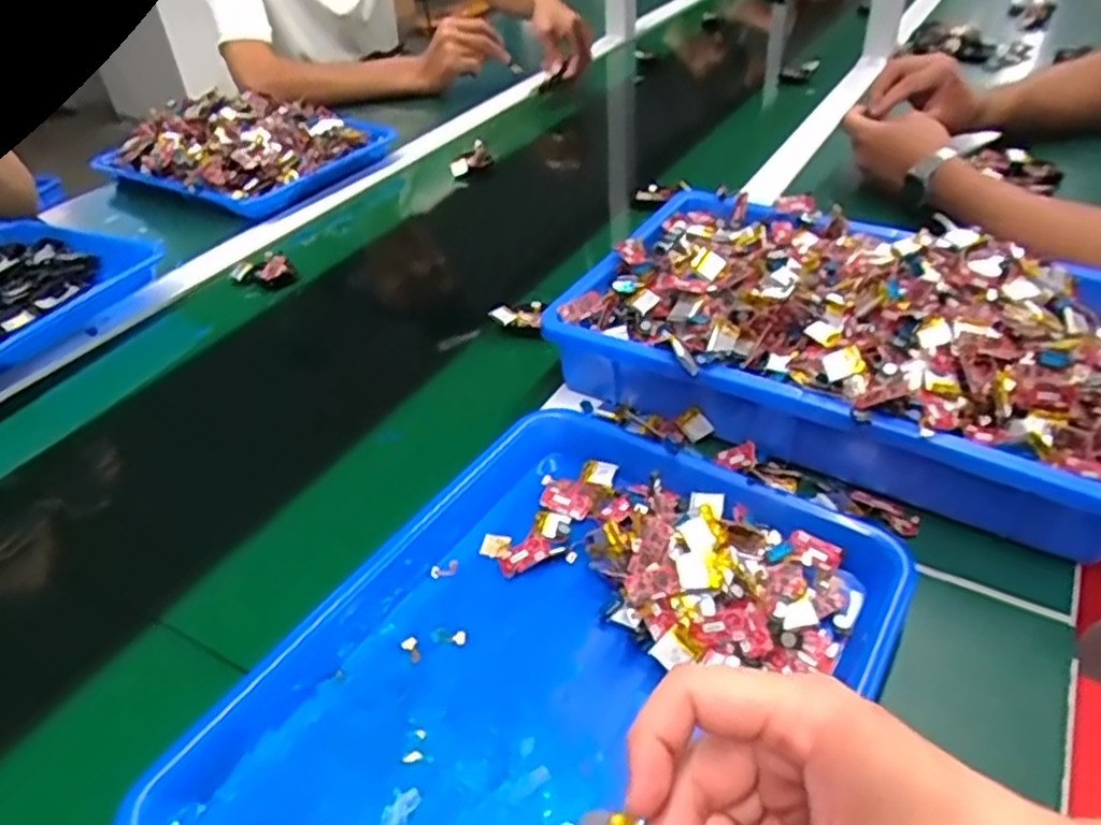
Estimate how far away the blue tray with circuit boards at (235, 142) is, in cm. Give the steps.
Opposite edges: (90, 164), (395, 132)
Physical size ≈ 37.8 cm
Size in pixels = √((395 - 90)² + (164 - 132)²) = 307 px
Focal length ≈ 770 px
Depth = focal length × physical size / size in pixels = 770 × 37.8 / 307 = 94.8 cm
